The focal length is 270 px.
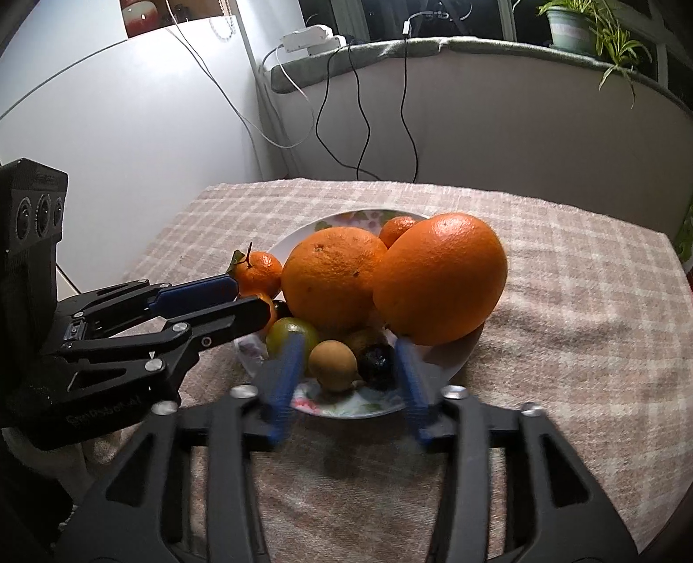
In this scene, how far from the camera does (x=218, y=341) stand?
0.361 feet

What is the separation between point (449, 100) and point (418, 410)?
22.26 inches

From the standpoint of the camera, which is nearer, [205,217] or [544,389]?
[544,389]

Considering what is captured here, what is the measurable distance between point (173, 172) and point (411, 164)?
20.77 inches

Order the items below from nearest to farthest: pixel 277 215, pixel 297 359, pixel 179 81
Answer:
pixel 297 359, pixel 277 215, pixel 179 81

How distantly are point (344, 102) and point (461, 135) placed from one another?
26.3cm

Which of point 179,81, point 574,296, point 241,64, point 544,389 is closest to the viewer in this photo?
point 544,389

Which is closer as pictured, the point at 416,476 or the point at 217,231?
the point at 416,476

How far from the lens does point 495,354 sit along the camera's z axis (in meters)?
0.157

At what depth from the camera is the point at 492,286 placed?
0.115 meters

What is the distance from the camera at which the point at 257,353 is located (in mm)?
166

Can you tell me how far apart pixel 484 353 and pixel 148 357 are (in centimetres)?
18.6

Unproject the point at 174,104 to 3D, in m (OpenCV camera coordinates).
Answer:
(-0.350, -0.353, 0.379)

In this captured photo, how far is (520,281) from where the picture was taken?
0.623 ft

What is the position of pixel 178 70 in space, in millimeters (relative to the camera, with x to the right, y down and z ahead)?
(-348, -431, 349)

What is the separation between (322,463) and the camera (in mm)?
133

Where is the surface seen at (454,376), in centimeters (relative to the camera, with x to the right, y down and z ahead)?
(6.8, 6.1, 15.5)

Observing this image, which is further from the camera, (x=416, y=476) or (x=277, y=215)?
(x=277, y=215)

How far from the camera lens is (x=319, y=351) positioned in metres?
0.141

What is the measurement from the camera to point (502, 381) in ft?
0.468

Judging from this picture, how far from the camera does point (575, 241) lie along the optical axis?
0.657 feet

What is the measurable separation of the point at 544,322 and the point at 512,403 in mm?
69

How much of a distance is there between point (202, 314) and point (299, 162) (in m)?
0.682
